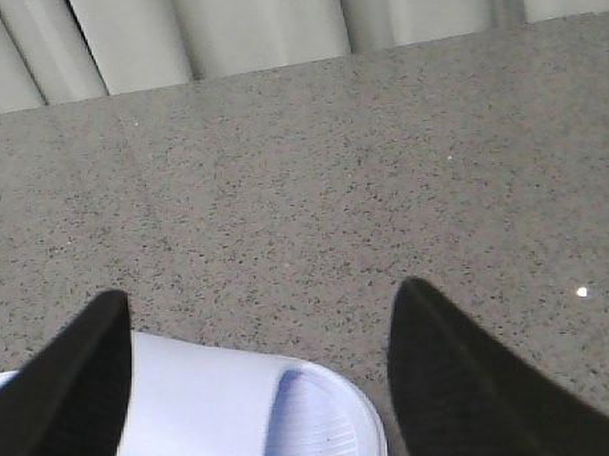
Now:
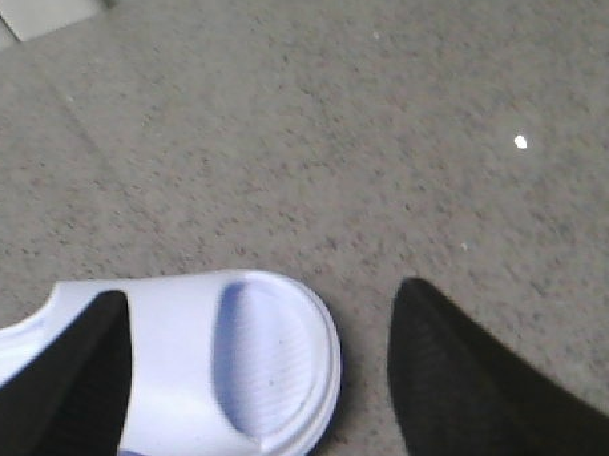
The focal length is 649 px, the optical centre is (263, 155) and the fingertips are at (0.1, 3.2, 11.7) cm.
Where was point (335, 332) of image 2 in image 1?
[385, 442]
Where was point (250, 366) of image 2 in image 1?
out of view
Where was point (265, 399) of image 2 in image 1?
out of view
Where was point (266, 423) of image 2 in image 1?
out of view
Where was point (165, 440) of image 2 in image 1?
out of view
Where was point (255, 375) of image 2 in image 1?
out of view
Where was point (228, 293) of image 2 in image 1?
[284, 378]
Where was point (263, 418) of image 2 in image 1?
out of view
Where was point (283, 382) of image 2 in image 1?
out of view
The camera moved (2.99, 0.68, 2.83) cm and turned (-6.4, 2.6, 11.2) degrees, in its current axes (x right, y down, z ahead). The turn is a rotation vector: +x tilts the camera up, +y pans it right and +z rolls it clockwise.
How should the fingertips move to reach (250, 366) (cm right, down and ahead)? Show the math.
Match in image 1: out of view, so can't triangulate
Depth by eye ≈ 28.8 cm
Right of the camera = (x − centre x) × depth ÷ focal length = (250 − 263) × 28.8 ÷ 649 = -0.6 cm
Down from the camera = (y − centre y) × depth ÷ focal length = (366 − 155) × 28.8 ÷ 649 = 9.4 cm
From the fingertips = (right, down, depth) − fingertips = (-0.6, 9.4, 28.8) − (0.1, 3.2, 11.7) = (-0.7, 6.2, 17.1) cm
Between the fingers? no
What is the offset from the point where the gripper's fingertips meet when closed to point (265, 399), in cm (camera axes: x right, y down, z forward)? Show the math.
Match in image 1: out of view, so can't triangulate
Depth by eye ≈ 27.4 cm
Right of the camera = (x − centre x) × depth ÷ focal length = (265 − 263) × 27.4 ÷ 649 = 0.1 cm
Down from the camera = (y − centre y) × depth ÷ focal length = (399 − 155) × 27.4 ÷ 649 = 10.3 cm
From the fingertips = (right, down, depth) − fingertips = (0.1, 10.3, 27.4) − (0.1, 3.2, 11.7) = (0.0, 7.1, 15.7) cm
Between the fingers? no
